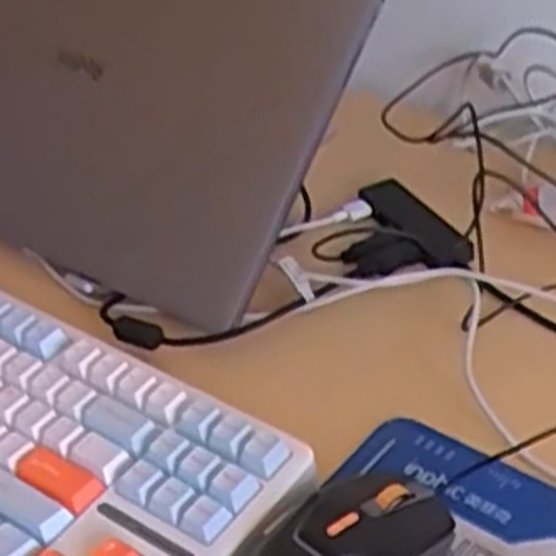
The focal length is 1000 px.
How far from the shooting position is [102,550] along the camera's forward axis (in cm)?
42.1

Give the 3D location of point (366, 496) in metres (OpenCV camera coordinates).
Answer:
(0.038, 0.094, 0.422)

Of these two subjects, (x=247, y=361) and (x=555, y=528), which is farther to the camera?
(x=247, y=361)

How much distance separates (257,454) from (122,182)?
48.2cm

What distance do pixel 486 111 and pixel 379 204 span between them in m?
0.10

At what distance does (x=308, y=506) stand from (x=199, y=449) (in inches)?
2.35

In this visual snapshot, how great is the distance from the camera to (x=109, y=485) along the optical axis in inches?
17.82

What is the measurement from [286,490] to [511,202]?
29.1 centimetres

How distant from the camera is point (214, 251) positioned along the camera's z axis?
994mm

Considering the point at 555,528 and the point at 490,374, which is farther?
the point at 490,374

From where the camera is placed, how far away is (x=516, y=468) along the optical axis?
46.8cm

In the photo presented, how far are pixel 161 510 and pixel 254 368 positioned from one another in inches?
5.80

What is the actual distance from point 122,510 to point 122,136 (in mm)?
462

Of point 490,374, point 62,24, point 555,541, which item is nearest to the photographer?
point 555,541

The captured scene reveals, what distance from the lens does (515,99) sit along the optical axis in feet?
2.33

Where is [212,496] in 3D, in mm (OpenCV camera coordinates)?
(-29, 97, 436)

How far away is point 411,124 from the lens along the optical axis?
0.74 metres

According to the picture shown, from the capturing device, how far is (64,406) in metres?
0.49

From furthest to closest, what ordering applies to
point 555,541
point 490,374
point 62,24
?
point 62,24
point 490,374
point 555,541

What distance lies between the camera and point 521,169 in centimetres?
68.6

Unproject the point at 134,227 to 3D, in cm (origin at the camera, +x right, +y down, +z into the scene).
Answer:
(-13.0, -4.3, 94.6)

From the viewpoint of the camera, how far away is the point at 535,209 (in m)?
0.64
